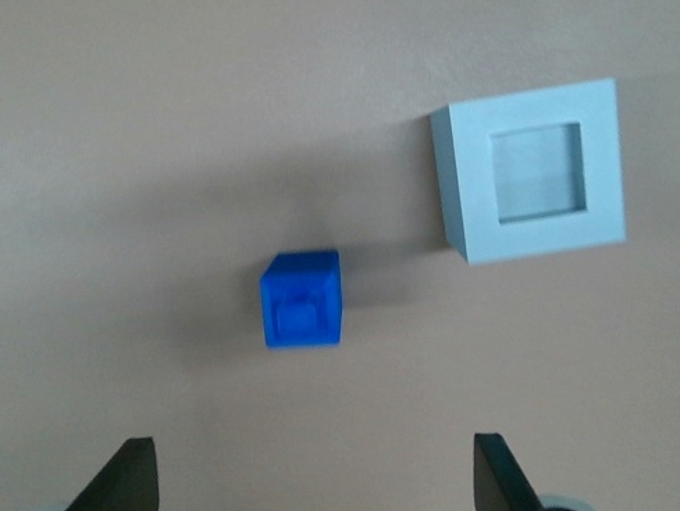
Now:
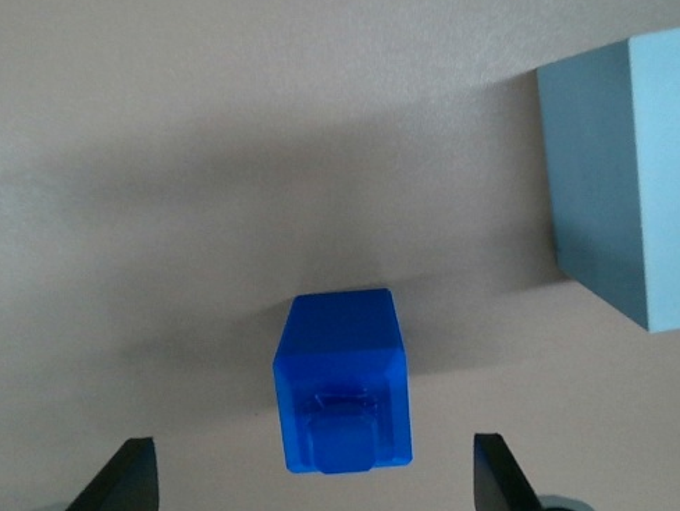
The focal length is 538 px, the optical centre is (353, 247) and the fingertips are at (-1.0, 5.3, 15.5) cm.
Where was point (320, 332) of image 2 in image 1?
[288, 264]
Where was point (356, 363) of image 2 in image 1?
[307, 280]
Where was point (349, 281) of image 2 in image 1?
[312, 245]
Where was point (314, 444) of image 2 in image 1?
[280, 323]
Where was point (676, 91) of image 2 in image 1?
[474, 133]
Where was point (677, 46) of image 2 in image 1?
[474, 109]
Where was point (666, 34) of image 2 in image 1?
[468, 102]
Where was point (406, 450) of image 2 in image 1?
[336, 332]
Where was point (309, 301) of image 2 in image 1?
[285, 255]
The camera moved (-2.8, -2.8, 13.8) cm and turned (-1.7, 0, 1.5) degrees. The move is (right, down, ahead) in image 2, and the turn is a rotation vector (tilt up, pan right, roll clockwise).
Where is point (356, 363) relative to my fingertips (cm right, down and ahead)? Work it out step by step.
Same point in image 1: (307, 280)
Lens distortion: small
With the camera's turn undone = (307, 280) rotated by (1.7, 0, -1.5) degrees = (308, 265)
Disparity in y = 265 − 363 = -98 px
Pixels from centre = 265 − 247 = 18 px
Depth = (focal length × move down − pixels from centre × move ahead) ÷ disparity = (538 × (-2.8) − 18 × 13.8) ÷ (-98) = (-1506.4 − 248.4) ÷ (-98) = -1754.8 ÷ (-98) = 17.9 cm
Right of the camera = (x − centre x) × depth ÷ focal length = (356 − 353) × 17.9 ÷ 538 = 0.1 cm
Down from the camera = (y − centre y) × depth ÷ focal length = (363 − 247) × 17.9 ÷ 538 = 3.9 cm
From the fingertips = (right, down, depth) − fingertips = (0.1, 3.9, 17.9) − (-1.0, 5.3, 15.5) = (1.1, -1.4, 2.4) cm
Between the fingers? no
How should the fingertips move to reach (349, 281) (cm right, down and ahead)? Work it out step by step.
Same point in image 1: (312, 245)
Lens distortion: small
With the camera's turn undone = (312, 245) rotated by (1.7, 0, -1.5) degrees = (312, 230)
Disparity in y = 230 − 281 = -51 px
Pixels from centre = 230 − 247 = -17 px
Depth = (focal length × move down − pixels from centre × move ahead) ÷ disparity = (538 × (-2.8) − (-17) × 13.8) ÷ (-51) = (-1506.4 − (-234.6)) ÷ (-51) = -1271.8 ÷ (-51) = 24.9 cm
Right of the camera = (x − centre x) × depth ÷ focal length = (349 − 353) × 24.9 ÷ 538 = -0.2 cm
Down from the camera = (y − centre y) × depth ÷ focal length = (281 − 247) × 24.9 ÷ 538 = 1.6 cm
From the fingertips = (right, down, depth) − fingertips = (-0.2, 1.6, 24.9) − (-1.0, 5.3, 15.5) = (0.8, -3.7, 9.4) cm
Between the fingers? no
